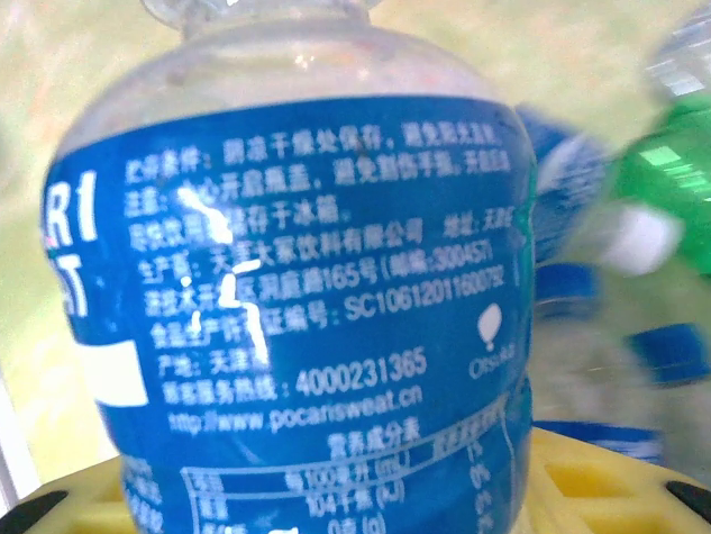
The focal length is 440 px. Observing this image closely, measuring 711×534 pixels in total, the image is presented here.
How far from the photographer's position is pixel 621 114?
25.2cm

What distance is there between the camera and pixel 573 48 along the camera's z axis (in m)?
0.263

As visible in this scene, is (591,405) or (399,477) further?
(591,405)

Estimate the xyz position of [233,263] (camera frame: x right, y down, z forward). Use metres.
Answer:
(-0.014, 0.000, 0.049)

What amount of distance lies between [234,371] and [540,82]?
10.69 inches

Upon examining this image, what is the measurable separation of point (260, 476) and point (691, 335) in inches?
7.97

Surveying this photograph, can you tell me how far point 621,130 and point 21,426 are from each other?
0.361m

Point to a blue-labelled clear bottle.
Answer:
(298, 279)

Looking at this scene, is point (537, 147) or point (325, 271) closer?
point (325, 271)

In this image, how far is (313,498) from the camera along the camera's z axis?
4.9cm

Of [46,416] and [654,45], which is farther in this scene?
[654,45]

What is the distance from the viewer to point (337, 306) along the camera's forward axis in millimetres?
50

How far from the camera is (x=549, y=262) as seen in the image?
0.198m

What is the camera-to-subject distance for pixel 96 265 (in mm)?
52

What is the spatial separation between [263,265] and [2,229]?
277 mm

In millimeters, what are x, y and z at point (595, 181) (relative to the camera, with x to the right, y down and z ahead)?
(98, -35, 177)

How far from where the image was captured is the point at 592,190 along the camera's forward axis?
0.178 meters

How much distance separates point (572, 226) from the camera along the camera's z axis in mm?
183
